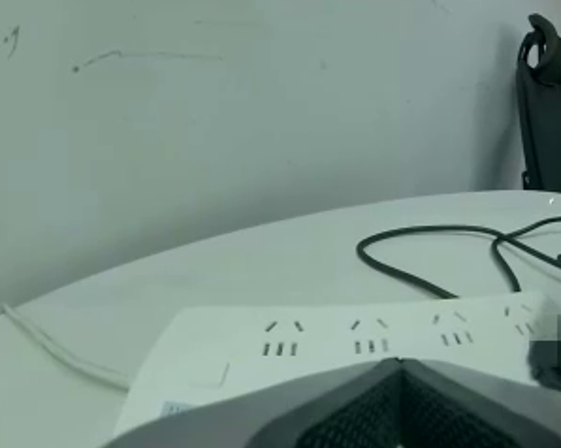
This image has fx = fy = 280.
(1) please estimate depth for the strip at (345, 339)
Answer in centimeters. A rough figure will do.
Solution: about 13 centimetres
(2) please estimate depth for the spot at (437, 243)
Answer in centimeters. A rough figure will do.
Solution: about 25 centimetres
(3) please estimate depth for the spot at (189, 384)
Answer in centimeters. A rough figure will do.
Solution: about 14 centimetres
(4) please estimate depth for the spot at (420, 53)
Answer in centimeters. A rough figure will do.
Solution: about 41 centimetres
